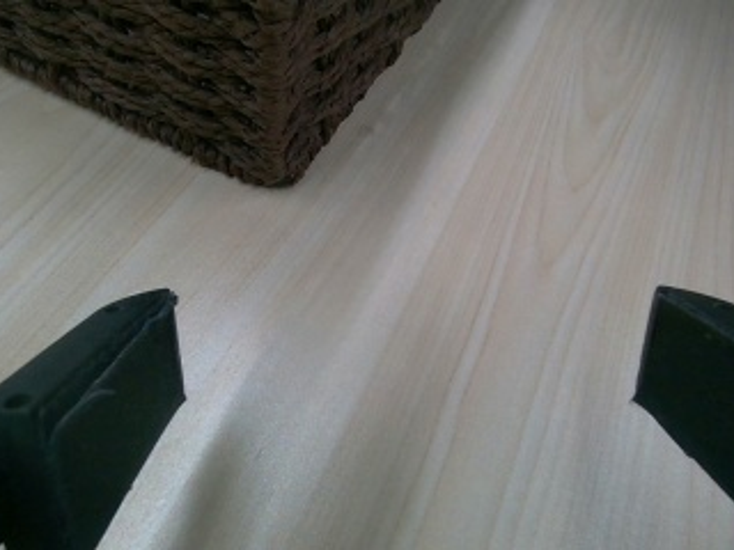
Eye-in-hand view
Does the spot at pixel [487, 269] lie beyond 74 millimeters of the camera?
yes

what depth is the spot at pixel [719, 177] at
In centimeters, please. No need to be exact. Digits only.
21

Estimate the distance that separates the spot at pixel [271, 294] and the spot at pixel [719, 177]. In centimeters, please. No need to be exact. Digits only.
19

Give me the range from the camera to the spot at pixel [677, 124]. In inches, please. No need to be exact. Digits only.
9

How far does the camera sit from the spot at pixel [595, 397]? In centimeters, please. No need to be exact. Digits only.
15

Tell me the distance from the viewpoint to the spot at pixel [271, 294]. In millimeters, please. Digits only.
148

